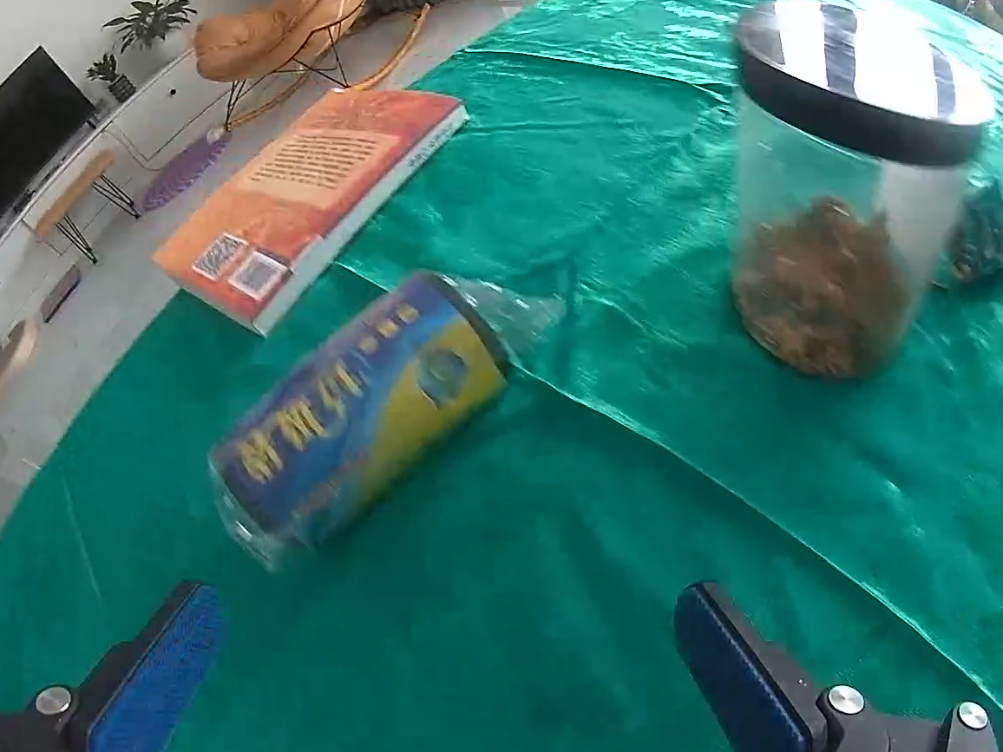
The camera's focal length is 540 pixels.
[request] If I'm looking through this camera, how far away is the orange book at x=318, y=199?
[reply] 30 cm from the camera.
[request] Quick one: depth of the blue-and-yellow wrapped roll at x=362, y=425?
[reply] Its depth is about 18 cm.
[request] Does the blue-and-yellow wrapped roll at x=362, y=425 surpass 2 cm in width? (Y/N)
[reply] Y.
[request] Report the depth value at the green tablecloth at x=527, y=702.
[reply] Depth: 16 cm.
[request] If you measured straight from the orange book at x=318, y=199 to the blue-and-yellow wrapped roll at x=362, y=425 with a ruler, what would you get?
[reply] My estimate is 19 cm.
